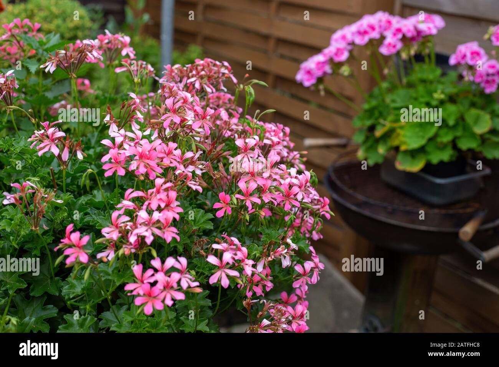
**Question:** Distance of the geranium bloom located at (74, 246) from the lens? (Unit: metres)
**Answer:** about 0.87 m

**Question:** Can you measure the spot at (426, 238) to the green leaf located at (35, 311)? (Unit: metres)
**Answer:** about 0.87 m

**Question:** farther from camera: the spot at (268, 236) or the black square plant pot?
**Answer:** the black square plant pot

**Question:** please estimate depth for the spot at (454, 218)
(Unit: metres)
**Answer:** about 1.62 m

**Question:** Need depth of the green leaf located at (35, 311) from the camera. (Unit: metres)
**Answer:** about 0.95 m

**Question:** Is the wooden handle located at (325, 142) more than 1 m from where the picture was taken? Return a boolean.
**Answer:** true

